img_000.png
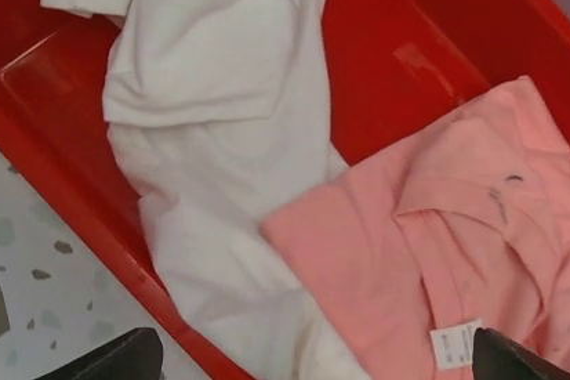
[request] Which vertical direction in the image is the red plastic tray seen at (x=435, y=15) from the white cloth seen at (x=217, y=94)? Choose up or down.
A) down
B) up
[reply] B
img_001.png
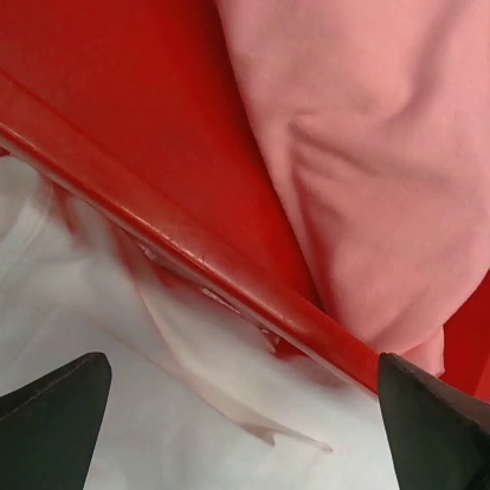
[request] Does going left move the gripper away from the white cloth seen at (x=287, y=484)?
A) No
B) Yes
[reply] B
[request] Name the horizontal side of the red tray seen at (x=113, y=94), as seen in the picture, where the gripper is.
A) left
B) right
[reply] B
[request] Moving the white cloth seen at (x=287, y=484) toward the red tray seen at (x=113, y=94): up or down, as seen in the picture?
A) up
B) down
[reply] A
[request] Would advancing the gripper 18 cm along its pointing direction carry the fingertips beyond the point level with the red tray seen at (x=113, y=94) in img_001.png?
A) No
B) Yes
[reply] B
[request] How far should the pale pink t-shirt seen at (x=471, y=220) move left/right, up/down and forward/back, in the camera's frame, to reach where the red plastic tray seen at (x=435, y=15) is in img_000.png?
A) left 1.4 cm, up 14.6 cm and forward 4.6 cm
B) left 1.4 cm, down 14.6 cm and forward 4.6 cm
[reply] A
